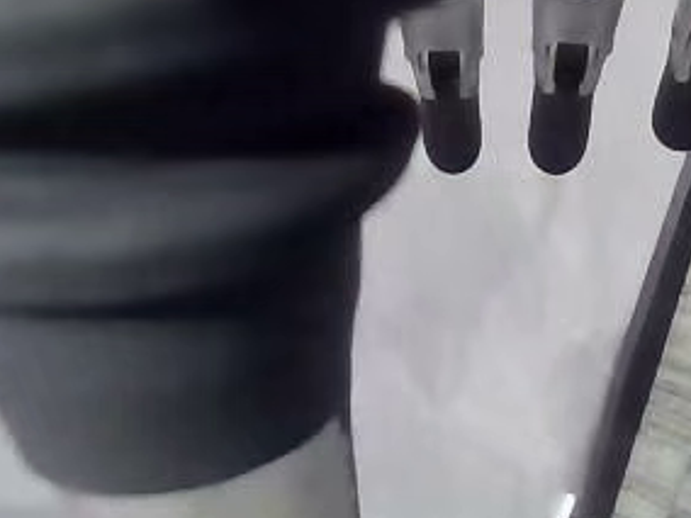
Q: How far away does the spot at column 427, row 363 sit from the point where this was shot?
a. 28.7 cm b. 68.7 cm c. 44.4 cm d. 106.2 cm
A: c. 44.4 cm
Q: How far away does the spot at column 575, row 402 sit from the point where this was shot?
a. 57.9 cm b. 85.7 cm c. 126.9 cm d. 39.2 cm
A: a. 57.9 cm
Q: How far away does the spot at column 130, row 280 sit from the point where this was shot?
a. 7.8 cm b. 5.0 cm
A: b. 5.0 cm
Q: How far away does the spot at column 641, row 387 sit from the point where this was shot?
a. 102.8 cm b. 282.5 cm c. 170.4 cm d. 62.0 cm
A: d. 62.0 cm
